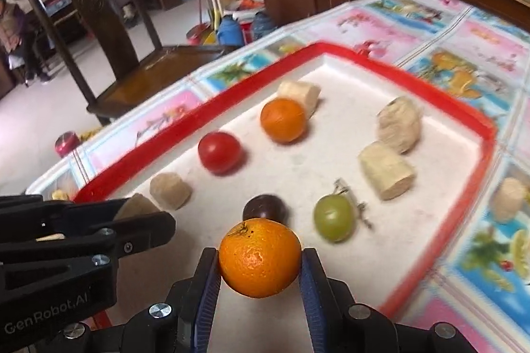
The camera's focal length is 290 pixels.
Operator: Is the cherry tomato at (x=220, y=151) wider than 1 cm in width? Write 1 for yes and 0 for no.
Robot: 1
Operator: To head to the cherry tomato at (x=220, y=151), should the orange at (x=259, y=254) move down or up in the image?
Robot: up
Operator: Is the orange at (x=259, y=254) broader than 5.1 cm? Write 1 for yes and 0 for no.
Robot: 0
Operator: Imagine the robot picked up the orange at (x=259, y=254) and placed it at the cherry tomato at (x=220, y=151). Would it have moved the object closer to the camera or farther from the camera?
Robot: farther
